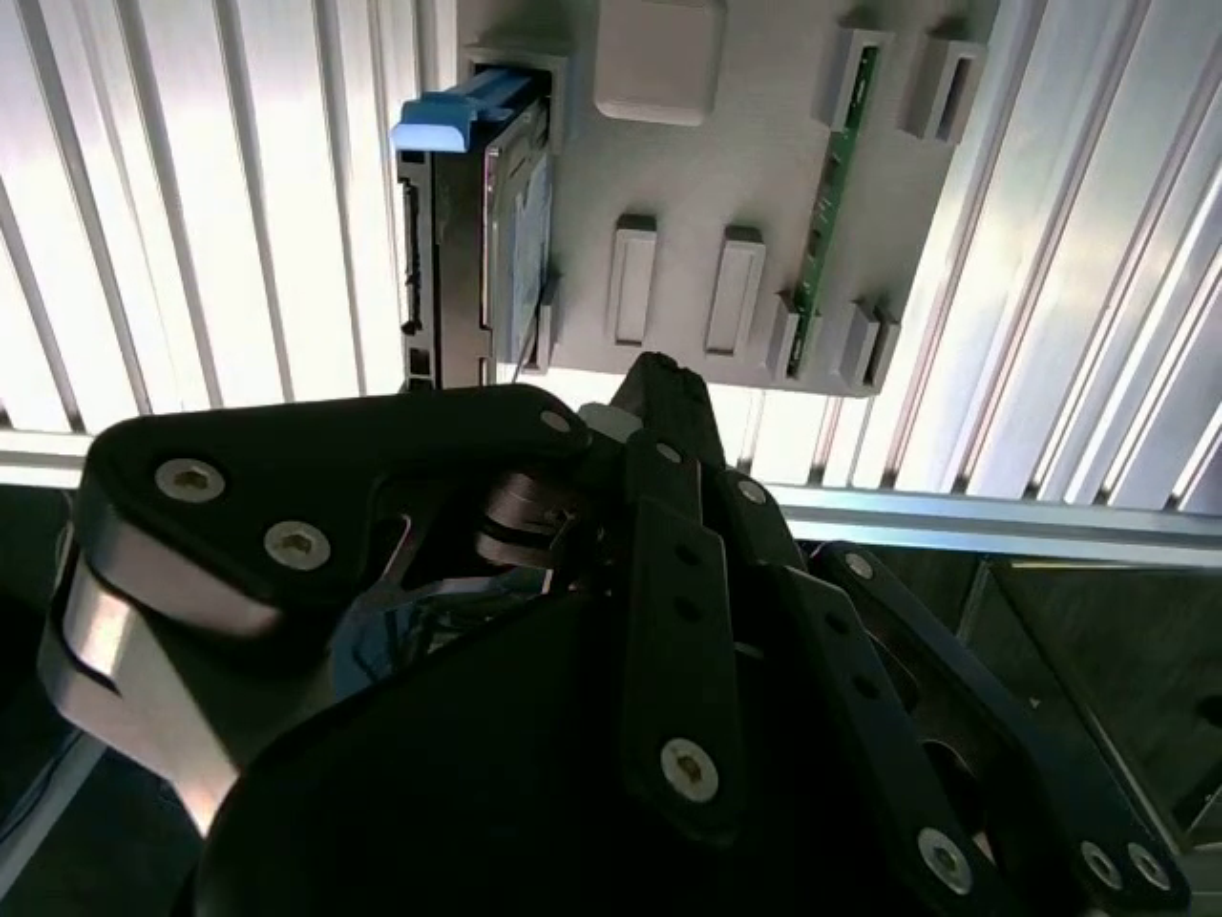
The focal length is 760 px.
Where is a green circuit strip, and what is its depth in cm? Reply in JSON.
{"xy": [842, 142], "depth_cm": 29.6}
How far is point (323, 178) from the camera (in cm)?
33.1
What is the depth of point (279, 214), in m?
0.34
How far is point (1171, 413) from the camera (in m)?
0.38
